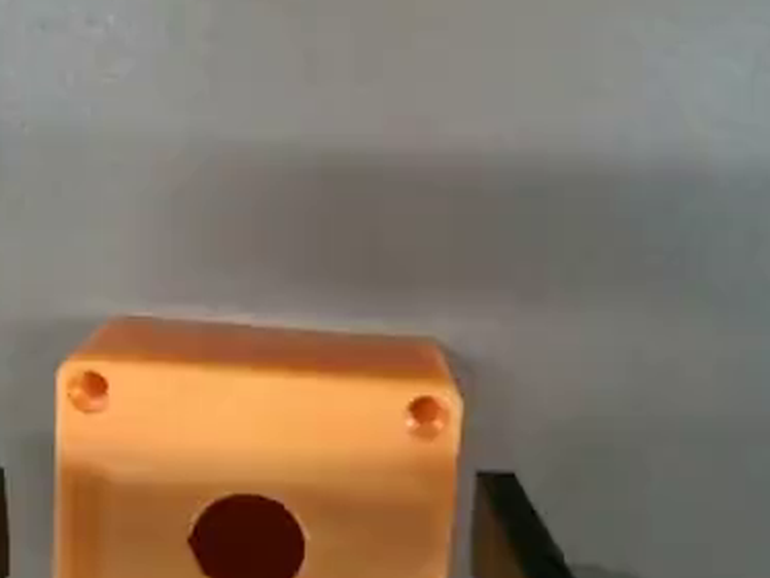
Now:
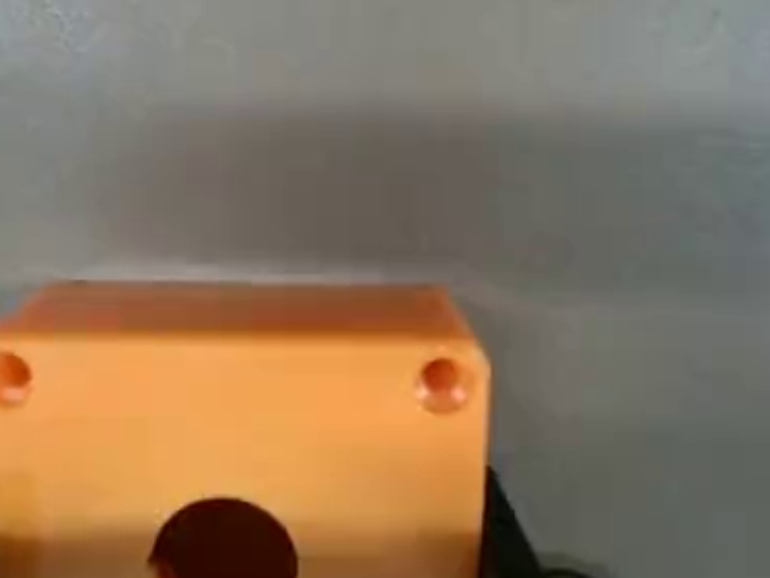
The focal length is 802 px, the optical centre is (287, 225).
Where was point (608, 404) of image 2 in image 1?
[575, 409]
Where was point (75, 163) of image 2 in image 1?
[134, 197]
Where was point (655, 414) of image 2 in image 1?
[615, 419]
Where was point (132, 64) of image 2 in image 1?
[185, 116]
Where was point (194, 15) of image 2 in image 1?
[237, 77]
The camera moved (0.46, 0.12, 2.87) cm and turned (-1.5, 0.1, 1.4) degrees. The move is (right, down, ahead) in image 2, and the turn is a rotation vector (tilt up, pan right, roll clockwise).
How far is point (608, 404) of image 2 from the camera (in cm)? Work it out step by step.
Match in image 1: (575, 409)
Lens distortion: small
Without the rotation = (575, 409) rotated by (1.5, -0.1, -1.4) degrees = (576, 380)
Shift in x = 576 − 608 = -32 px
Pixels from centre = 576 − 287 = 289 px
Depth = (focal length × move right − pixels from centre × move ahead) / shift = (802 × 0.46 − 289 × 2.87) / (-32) = (368.92 − 829.43) / (-32) = -460.51 / (-32) = 14.4 cm
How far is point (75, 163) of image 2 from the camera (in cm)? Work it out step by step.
Match in image 1: (134, 197)
Lens distortion: small
Without the rotation = (134, 197) rotated by (1.5, -0.1, -1.4) degrees = (131, 180)
Shift in x = 131 − 75 = 56 px
Pixels from centre = 131 − 287 = -156 px
Depth = (focal length × move right − pixels from centre × move ahead) / shift = (802 × 0.46 − (-156) × 2.87) / 56 = (368.92 − (-447.72)) / 56 = 816.64 / 56 = 14.6 cm
